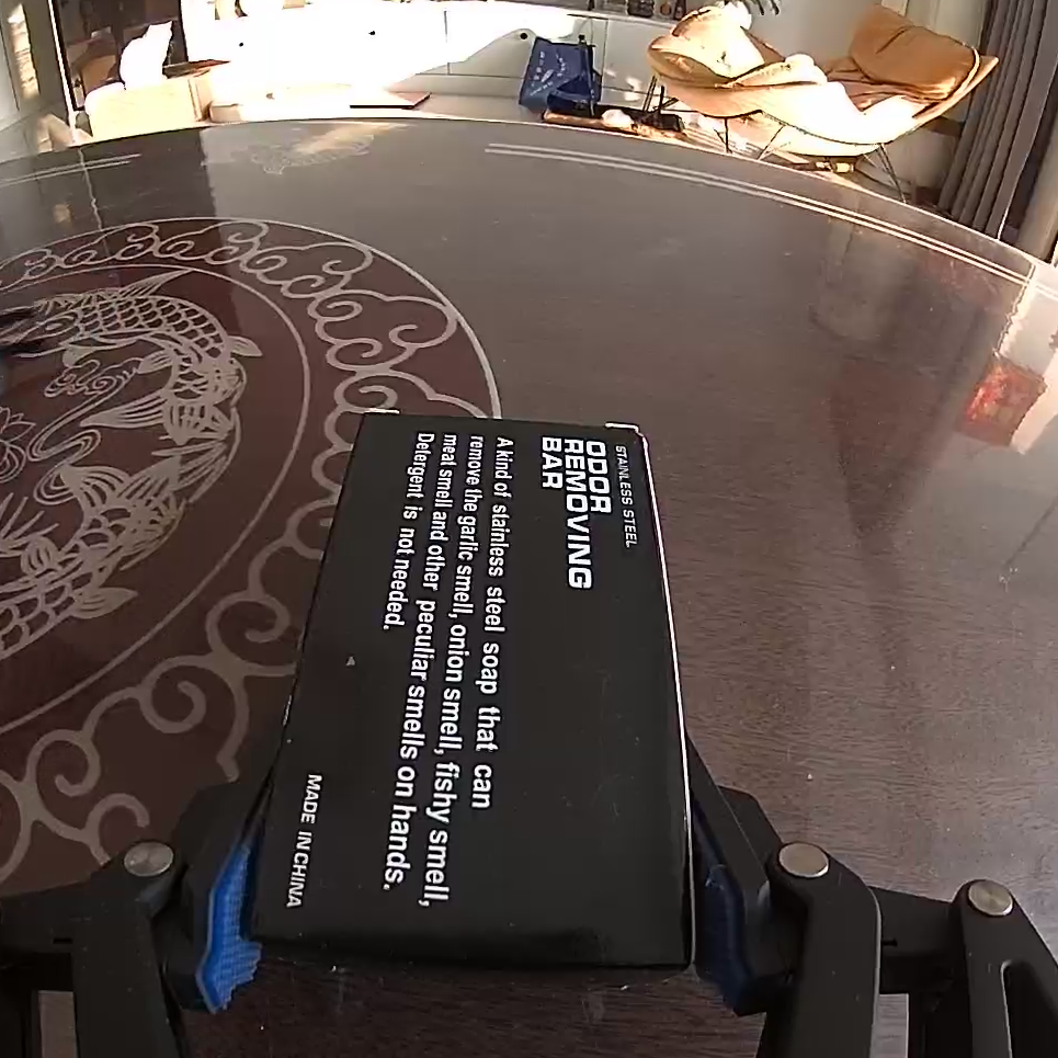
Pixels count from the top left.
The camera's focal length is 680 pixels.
the black box @ (480, 763) real width - 5.8 centimetres
